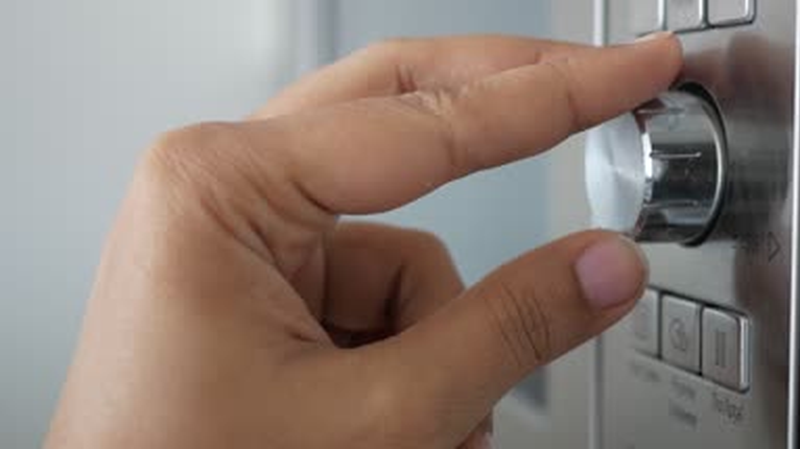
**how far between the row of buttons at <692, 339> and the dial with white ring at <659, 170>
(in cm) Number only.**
4.5

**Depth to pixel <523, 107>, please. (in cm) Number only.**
34.4

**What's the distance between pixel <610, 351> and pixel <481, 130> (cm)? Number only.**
7.6

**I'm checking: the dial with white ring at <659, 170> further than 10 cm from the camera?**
yep

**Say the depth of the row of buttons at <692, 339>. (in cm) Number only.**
34.5

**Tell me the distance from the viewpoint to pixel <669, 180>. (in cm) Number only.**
32.8

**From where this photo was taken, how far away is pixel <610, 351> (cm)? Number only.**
37.9

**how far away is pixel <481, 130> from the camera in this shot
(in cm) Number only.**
34.1

